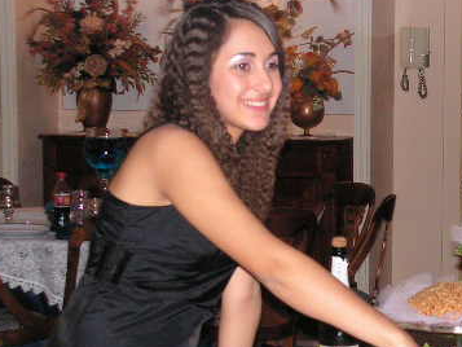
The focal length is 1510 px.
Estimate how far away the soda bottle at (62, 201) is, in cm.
665.0
